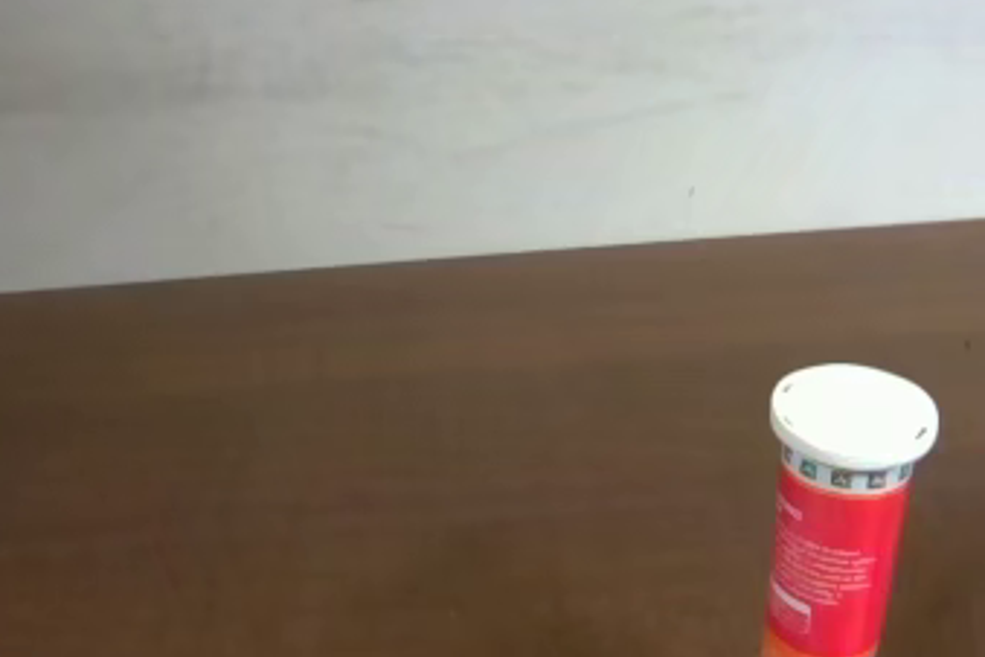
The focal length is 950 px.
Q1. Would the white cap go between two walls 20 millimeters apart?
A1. No.

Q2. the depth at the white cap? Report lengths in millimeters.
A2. The camera is 200 millimeters from the white cap.

